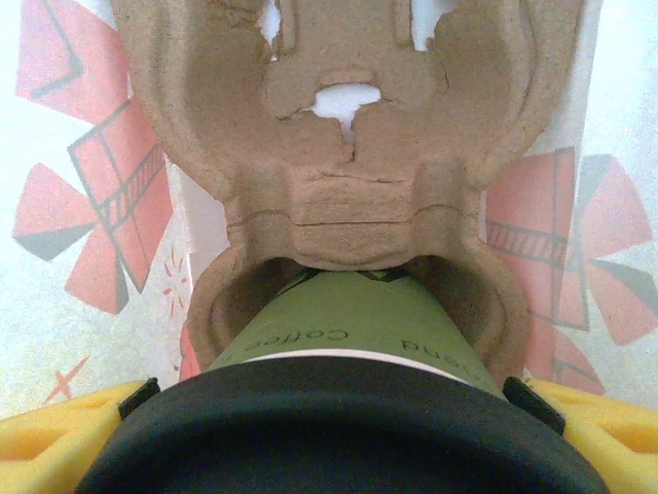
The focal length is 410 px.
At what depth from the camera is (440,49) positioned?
0.415 ft

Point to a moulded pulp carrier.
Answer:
(350, 153)

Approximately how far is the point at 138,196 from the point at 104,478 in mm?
79

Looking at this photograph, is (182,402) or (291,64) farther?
(291,64)

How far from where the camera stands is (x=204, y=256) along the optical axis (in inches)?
6.52

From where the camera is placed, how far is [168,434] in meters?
0.053

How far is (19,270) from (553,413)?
106mm

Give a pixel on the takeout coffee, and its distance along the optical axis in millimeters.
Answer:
(343, 334), 69 millimeters

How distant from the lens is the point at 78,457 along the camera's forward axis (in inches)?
2.55

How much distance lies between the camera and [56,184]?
0.089 m

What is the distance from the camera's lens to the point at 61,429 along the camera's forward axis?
0.070 m

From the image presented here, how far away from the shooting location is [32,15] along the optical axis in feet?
0.269

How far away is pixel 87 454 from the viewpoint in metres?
0.067

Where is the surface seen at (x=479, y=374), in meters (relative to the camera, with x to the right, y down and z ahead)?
(0.028, 0.023, 0.074)

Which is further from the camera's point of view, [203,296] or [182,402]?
[203,296]

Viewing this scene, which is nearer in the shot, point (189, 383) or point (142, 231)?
point (189, 383)

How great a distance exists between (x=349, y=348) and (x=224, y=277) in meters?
0.065

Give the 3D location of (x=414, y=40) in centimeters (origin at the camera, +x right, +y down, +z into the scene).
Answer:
(2.9, -6.7, 12.9)

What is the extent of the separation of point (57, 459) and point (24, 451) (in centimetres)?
1.7
